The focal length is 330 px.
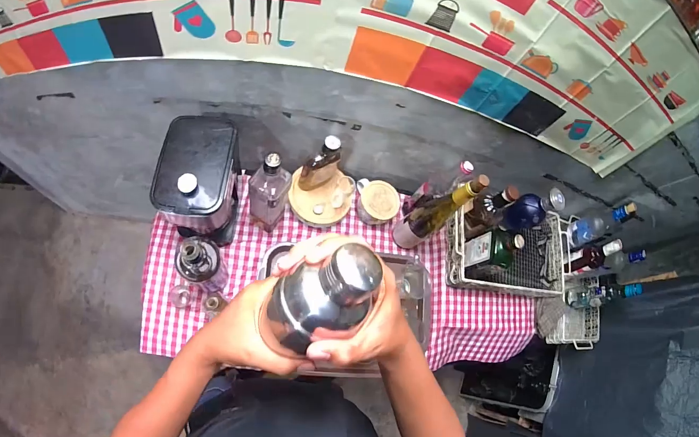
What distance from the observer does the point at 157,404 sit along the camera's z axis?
0.873ft

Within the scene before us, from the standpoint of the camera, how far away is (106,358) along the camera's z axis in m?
1.074

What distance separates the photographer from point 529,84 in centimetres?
48.5

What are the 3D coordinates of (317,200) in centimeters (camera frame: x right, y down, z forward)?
(-7.7, -4.3, 78.3)

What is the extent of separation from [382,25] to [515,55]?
219 mm

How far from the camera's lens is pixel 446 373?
1507 millimetres

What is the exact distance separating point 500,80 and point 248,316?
1.759 ft

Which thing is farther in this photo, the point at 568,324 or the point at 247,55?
the point at 568,324

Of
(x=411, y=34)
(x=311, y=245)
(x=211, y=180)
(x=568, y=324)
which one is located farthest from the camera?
(x=568, y=324)

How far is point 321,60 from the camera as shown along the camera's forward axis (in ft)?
1.626

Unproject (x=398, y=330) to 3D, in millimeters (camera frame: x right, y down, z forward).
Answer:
(45, 96, 276)

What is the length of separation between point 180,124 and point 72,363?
1.360 metres

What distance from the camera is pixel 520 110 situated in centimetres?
56.2

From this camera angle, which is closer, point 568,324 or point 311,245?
point 311,245

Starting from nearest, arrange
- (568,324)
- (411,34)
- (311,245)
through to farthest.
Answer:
(311,245), (411,34), (568,324)

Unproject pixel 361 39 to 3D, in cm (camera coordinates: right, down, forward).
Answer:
(2.9, -28.0, 46.0)

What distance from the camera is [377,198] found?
31.22 inches

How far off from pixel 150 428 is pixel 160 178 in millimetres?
404

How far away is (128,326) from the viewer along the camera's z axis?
1.160m

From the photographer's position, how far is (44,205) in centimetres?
118.7

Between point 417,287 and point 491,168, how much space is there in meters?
0.354

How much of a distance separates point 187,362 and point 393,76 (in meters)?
0.525
